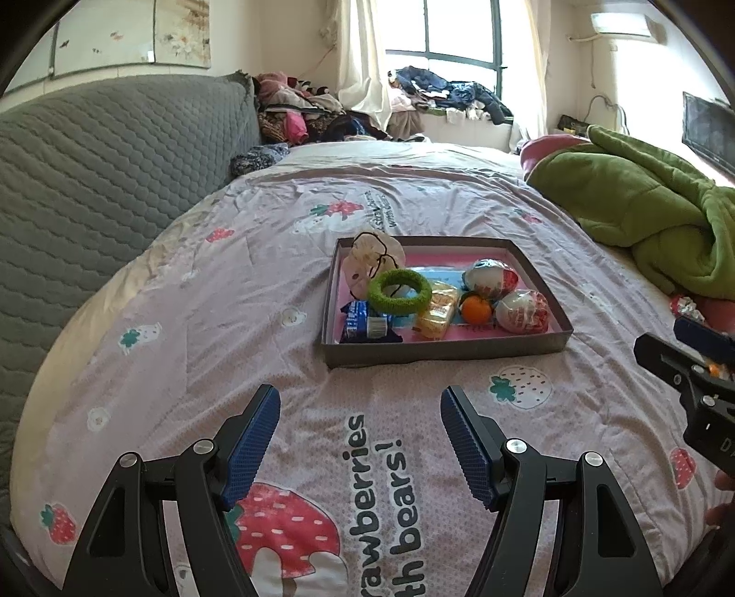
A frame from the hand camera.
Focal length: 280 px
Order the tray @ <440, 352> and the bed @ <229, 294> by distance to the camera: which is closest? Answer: the tray
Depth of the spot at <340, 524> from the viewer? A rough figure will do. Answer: 17 centimeters
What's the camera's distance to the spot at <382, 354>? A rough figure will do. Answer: 29 centimeters
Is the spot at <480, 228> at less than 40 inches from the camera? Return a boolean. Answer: true
